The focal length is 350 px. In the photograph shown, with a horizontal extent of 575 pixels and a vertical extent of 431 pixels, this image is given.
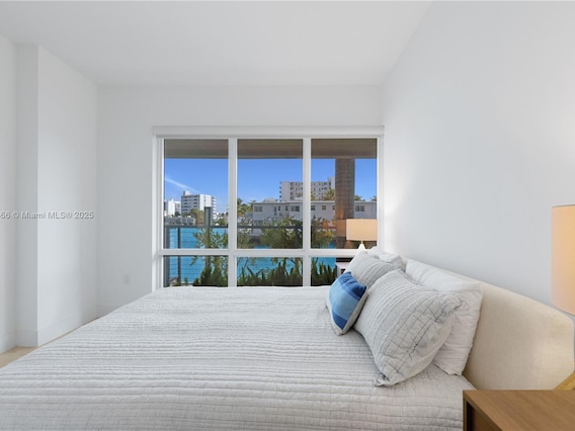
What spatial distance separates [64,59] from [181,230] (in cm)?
206

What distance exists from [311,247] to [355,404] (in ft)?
9.56

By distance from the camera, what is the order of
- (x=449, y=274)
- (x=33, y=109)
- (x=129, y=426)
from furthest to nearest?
(x=33, y=109), (x=449, y=274), (x=129, y=426)

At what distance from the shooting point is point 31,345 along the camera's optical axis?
10.1 feet

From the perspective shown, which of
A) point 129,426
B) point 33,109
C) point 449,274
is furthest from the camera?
point 33,109

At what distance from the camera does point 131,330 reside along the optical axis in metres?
1.77

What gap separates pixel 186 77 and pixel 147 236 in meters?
1.80

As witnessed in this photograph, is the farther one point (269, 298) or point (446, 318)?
point (269, 298)

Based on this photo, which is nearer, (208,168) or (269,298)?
(269,298)

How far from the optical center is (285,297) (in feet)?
7.90

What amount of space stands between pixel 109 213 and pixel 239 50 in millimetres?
2323

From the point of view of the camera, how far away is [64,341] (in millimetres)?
1595

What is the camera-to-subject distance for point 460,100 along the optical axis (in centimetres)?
204

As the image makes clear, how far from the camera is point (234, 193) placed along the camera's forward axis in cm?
405

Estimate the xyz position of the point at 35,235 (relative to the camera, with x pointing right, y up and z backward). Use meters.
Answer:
(-2.24, -0.18, -3.11)

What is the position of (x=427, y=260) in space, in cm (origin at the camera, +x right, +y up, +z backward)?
(102, -33, -253)

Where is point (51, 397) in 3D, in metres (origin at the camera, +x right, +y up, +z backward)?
(-0.80, -0.61, -1.18)

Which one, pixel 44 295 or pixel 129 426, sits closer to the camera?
pixel 129 426

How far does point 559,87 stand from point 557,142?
0.66 feet

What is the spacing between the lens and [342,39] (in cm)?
293

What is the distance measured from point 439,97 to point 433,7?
67 cm

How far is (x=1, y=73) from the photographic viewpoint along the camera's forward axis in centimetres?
293

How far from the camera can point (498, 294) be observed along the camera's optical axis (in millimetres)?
1343
